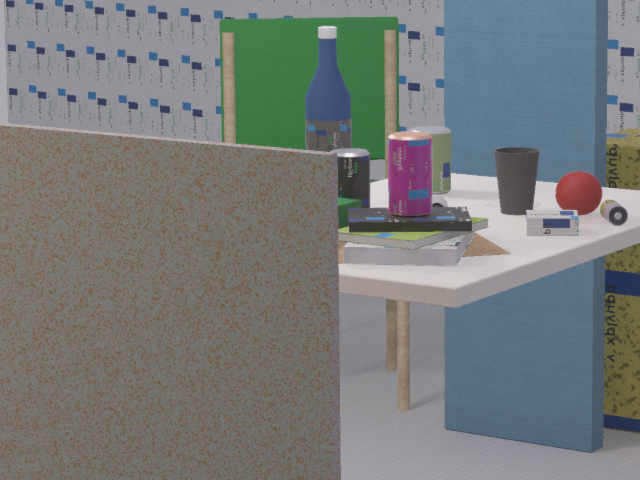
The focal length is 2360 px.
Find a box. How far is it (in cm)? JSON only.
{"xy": [552, 223], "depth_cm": 366.7}
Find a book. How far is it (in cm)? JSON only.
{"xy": [399, 224], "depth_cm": 349.5}
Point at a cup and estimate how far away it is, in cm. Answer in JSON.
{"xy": [516, 178], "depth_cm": 383.6}
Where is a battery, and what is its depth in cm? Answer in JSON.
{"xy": [613, 212], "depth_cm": 374.2}
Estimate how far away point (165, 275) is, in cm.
315.7
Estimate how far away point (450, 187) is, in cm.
407.9
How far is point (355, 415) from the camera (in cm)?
528.2
